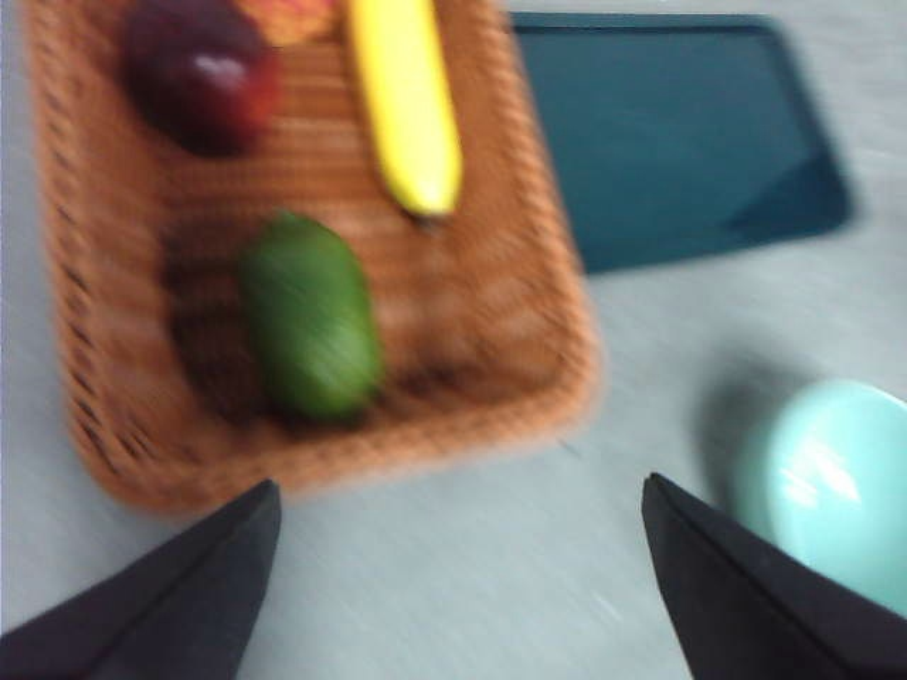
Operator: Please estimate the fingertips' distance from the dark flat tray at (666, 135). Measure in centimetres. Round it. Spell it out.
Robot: thirty-four centimetres
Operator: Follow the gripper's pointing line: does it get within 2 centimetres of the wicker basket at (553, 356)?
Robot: nope
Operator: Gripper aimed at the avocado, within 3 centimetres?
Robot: nope
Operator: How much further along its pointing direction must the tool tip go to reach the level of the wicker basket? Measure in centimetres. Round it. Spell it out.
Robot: fifteen centimetres
